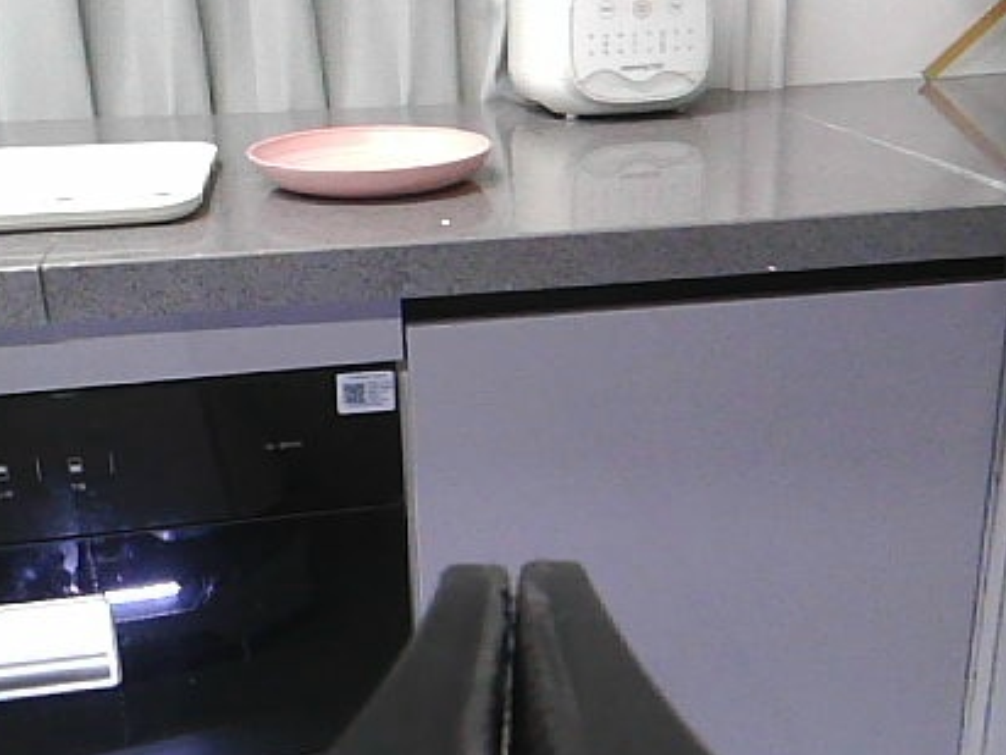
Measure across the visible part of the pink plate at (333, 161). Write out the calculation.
Physical size ≈ 18.2 cm
Opposite edges: (252, 161), (484, 161)
Size in pixels = 484 − 252 = 232 px
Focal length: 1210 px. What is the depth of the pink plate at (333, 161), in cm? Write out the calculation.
Distance from the camera = focal length × physical size / size in pixels = 1210 × 18.2 / 232 = 94.9 cm
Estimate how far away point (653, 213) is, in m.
0.87
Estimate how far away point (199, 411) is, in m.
0.83
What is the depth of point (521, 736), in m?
0.10
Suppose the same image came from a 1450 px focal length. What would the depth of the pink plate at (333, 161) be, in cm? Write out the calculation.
Distance from the camera = focal length × physical size / size in pixels = 1450 × 18.2 / 232 = 113.8 cm
